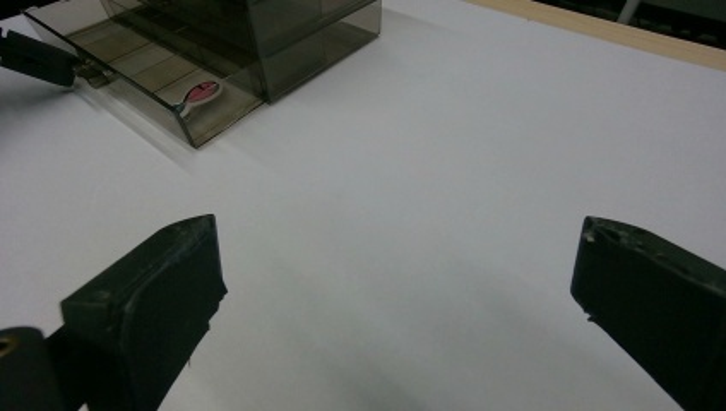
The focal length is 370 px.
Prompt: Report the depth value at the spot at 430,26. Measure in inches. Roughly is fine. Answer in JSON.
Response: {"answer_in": 13}

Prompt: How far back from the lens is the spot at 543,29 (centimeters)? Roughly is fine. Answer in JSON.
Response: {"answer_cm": 33}

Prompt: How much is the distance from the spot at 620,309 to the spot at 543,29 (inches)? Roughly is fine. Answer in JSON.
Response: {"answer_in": 13}

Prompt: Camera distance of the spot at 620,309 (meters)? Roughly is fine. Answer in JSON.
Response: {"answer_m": 0.08}

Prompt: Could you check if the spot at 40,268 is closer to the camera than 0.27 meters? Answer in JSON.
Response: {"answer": true}

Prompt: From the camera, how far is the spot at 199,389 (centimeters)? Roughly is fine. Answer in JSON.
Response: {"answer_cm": 15}

